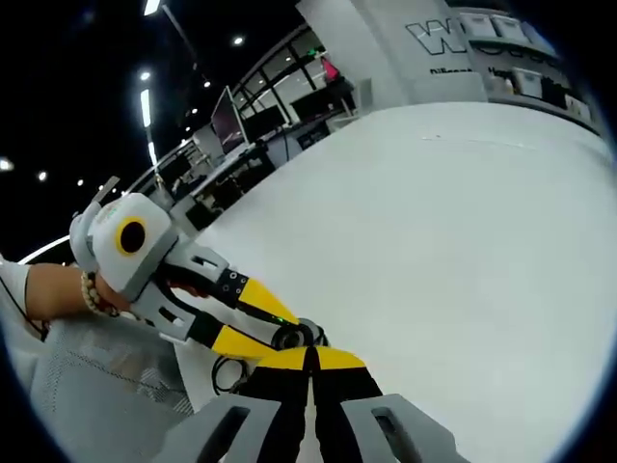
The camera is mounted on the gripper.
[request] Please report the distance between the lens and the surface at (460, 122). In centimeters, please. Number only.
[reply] 32.2
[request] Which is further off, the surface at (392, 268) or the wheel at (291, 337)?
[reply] surface at (392, 268)
